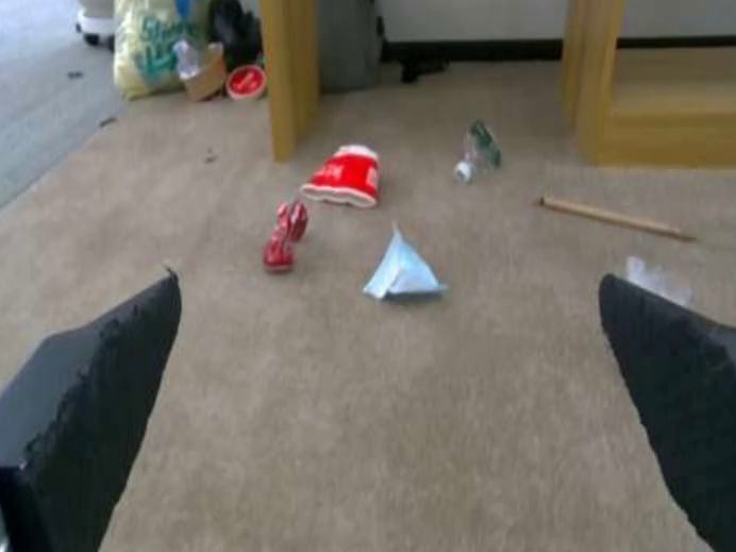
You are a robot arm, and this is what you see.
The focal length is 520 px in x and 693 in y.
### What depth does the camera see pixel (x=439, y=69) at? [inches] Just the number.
61.3

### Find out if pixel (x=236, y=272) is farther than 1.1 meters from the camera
No.

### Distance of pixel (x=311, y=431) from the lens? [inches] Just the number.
23.7

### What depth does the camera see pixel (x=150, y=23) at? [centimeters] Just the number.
147.3

